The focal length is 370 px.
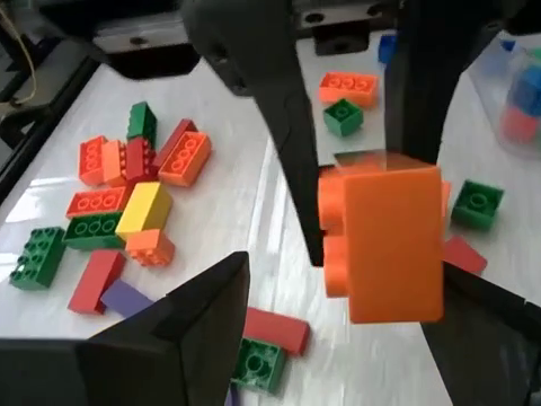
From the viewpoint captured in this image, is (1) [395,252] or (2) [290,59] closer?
(1) [395,252]

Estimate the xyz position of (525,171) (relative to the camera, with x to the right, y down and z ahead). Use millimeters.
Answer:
(234, -28, 322)

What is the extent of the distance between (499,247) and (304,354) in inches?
7.09

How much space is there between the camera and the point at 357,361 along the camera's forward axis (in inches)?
10.47

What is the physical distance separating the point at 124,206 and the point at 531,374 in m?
0.391

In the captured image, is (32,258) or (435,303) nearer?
(435,303)

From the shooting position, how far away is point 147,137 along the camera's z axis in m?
0.452

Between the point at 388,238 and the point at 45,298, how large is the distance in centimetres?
39.8

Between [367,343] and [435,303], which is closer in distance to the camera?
[435,303]

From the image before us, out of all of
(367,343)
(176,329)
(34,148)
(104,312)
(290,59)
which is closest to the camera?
(176,329)

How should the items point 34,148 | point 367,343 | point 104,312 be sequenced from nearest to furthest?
point 367,343 < point 104,312 < point 34,148

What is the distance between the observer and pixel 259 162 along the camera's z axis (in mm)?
409

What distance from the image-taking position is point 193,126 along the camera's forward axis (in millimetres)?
453

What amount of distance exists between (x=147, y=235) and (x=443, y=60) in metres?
0.303

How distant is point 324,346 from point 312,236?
19.9cm

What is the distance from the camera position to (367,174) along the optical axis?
2.74 inches

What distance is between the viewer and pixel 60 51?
264.7 cm

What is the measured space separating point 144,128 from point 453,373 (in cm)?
44.0

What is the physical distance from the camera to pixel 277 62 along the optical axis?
0.101 metres

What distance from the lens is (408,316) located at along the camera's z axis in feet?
0.238

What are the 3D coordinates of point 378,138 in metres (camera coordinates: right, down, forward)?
(0.116, -0.070, 0.389)

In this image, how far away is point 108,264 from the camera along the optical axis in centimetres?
35.4

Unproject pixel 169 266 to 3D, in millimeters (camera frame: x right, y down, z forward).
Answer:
(-97, 62, 356)
